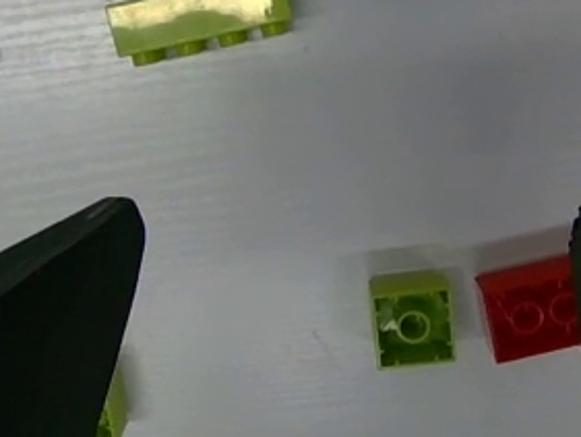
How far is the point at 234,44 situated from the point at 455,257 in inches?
5.04

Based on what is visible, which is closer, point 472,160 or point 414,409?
point 472,160

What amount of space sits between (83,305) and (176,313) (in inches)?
8.71

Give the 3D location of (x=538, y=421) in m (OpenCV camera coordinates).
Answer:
(0.109, 0.089, 0.357)

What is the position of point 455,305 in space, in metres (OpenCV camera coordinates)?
(0.070, 0.036, 0.344)

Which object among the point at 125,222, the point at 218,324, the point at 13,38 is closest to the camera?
the point at 125,222

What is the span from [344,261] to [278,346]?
1.80 inches

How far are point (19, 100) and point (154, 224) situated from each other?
7.1 centimetres

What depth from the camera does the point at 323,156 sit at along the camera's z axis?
33.0 centimetres

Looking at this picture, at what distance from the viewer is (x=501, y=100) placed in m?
0.321

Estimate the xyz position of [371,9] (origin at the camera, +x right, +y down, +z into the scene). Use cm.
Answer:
(3.2, -8.3, 31.4)

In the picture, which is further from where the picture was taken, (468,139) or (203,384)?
(203,384)

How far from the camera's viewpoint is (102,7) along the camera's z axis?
0.317 meters

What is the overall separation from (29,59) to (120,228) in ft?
0.671

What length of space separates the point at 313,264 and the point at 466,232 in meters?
0.065

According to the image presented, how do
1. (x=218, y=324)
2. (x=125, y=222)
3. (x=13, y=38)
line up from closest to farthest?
(x=125, y=222) → (x=13, y=38) → (x=218, y=324)

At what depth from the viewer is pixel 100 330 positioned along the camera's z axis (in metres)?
0.136

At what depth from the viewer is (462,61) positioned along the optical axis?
1.043ft

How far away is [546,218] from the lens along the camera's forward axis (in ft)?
1.094

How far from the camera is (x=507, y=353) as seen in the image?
1.071ft

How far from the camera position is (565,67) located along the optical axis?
0.317m

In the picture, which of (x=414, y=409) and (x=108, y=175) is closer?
(x=108, y=175)

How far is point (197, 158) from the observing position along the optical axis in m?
0.331
